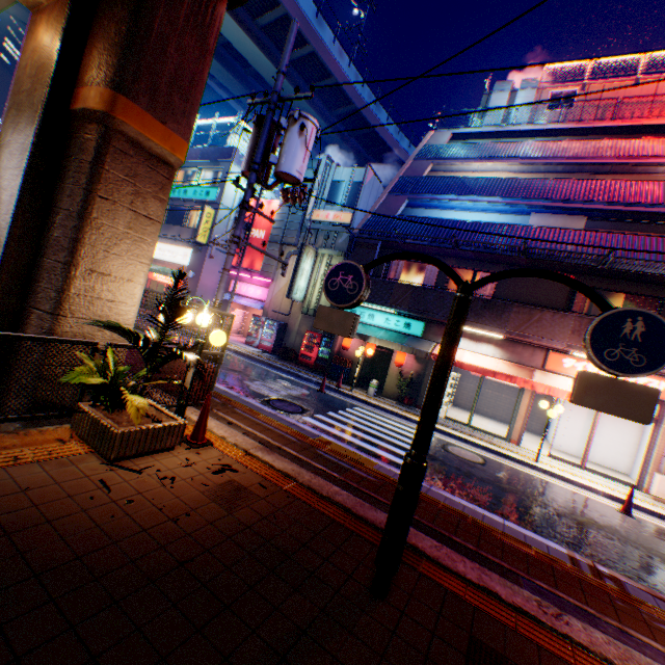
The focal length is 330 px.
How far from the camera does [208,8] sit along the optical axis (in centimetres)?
576

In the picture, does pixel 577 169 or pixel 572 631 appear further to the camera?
pixel 577 169

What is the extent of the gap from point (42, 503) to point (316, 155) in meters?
45.8

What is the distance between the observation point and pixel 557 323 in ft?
39.9

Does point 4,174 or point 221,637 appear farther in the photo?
point 4,174

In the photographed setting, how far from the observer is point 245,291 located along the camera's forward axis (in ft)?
78.7

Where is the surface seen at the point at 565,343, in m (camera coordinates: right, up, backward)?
(8.40, -0.39, -11.97)

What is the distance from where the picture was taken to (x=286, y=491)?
185 inches

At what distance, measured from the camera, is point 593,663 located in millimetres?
3168

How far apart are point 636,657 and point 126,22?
10100 millimetres

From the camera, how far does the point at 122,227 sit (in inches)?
219

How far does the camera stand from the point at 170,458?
4719 mm

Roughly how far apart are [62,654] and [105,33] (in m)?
7.37

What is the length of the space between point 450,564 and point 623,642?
1827 mm

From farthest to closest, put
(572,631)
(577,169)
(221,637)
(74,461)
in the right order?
(577,169), (74,461), (572,631), (221,637)

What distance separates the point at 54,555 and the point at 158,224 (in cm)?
514

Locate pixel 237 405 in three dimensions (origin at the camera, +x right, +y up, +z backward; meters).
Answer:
(-2.43, -1.87, -8.50)

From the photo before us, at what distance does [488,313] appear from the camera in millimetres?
13258

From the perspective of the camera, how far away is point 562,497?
9.29 m

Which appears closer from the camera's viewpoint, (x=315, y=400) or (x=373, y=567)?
(x=373, y=567)

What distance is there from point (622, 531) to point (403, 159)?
4182 centimetres

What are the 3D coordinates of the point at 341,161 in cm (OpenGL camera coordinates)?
(119, 2308, -4491)

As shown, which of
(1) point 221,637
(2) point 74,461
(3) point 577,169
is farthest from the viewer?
(3) point 577,169
